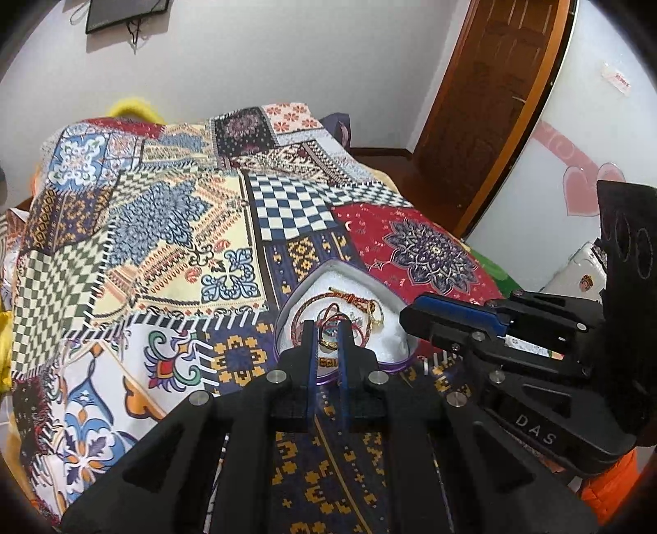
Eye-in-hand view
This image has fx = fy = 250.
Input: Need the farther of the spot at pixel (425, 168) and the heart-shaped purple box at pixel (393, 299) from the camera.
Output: the spot at pixel (425, 168)
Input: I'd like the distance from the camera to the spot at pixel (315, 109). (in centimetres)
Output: 132.7 cm
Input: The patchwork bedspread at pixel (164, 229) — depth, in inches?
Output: 7.8 in
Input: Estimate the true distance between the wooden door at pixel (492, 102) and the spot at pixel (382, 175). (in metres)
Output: 1.401 m
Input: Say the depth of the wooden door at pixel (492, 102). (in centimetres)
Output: 111.7 cm
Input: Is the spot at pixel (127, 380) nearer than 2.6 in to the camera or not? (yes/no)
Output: no
